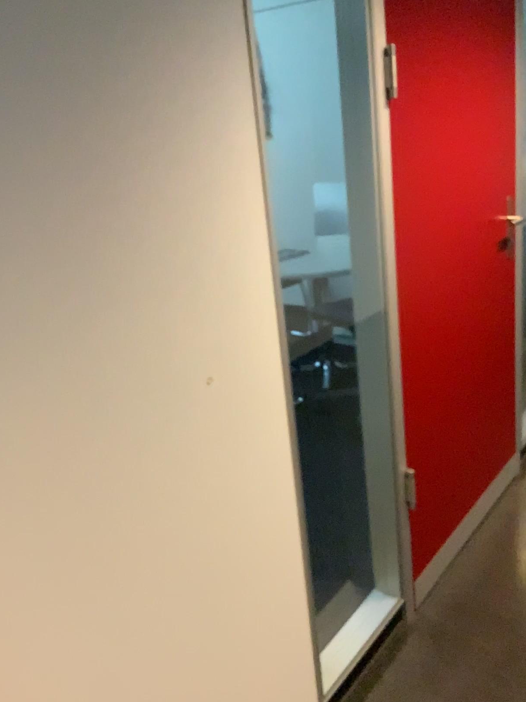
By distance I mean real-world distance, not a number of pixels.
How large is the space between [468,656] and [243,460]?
1040mm

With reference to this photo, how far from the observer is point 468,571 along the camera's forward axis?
7.60 feet

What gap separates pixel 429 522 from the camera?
7.39 ft

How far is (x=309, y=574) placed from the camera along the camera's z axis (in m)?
2.36

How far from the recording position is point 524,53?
8.78 feet

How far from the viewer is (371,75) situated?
1645mm

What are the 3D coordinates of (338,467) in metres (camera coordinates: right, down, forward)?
(0.33, 0.52, 3.12)

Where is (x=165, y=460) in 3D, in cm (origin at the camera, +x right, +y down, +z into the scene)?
(-17, 19, 123)

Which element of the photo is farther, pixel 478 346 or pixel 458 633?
pixel 478 346

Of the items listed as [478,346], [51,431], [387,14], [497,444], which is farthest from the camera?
[497,444]

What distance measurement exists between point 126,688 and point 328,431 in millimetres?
2292

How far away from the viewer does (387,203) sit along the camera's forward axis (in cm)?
176

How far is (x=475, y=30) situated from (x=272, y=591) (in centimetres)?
171

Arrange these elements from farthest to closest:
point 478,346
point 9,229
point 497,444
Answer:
point 497,444 → point 478,346 → point 9,229

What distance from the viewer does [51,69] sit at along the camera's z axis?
3.13ft

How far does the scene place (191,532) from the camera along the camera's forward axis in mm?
1313

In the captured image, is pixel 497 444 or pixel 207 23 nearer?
pixel 207 23

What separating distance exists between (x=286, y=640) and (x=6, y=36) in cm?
133

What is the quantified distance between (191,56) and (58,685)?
103cm

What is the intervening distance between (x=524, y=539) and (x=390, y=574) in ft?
2.06

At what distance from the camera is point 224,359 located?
1321mm

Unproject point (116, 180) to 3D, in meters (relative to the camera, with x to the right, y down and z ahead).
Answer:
(-0.22, -0.26, 1.07)

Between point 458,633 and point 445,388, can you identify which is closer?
point 458,633
